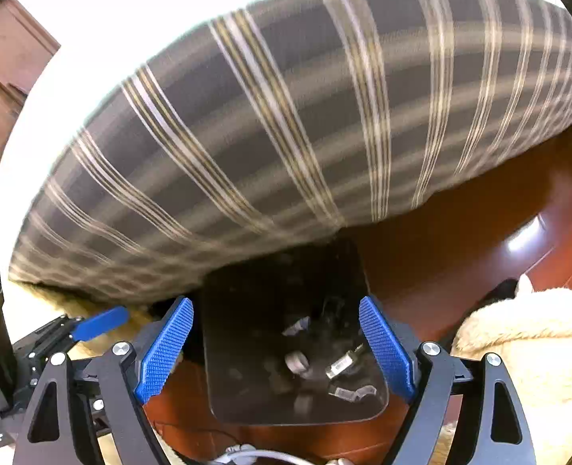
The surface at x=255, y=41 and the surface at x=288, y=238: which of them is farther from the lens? the surface at x=288, y=238
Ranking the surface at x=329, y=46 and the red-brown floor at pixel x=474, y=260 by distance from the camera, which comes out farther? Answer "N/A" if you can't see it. the red-brown floor at pixel x=474, y=260
